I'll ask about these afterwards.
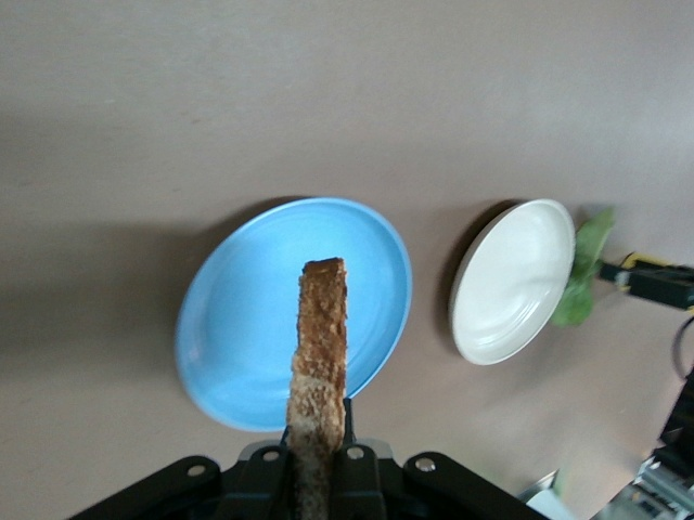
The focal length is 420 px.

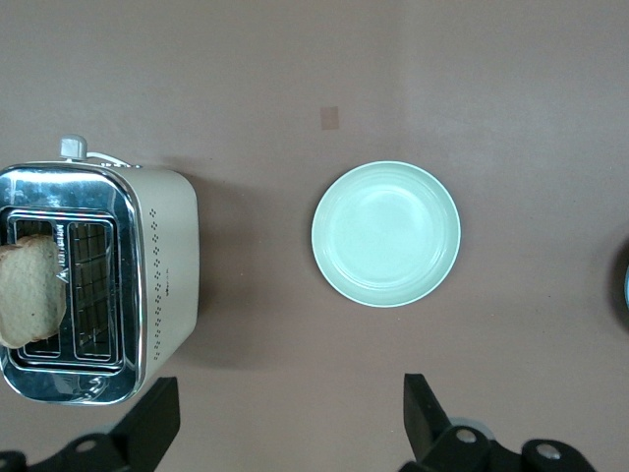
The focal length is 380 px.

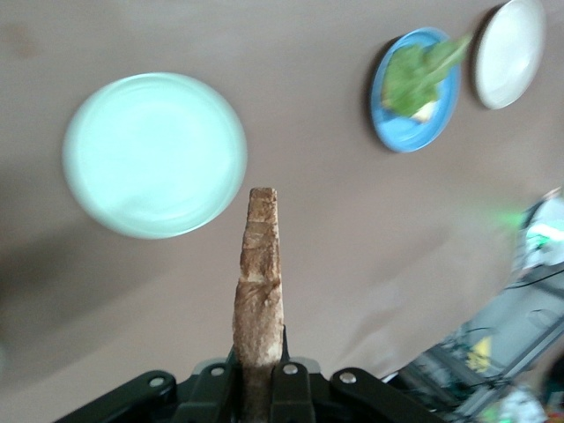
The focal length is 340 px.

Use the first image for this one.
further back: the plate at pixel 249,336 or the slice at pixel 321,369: The plate
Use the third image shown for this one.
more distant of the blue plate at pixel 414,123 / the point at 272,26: The blue plate at pixel 414,123
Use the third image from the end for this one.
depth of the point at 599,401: 835 millimetres
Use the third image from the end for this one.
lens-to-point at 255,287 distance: 317 millimetres
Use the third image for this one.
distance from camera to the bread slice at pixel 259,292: 138 millimetres
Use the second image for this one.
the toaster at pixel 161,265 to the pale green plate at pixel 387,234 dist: 292 millimetres
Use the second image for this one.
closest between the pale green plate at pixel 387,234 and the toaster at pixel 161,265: The toaster
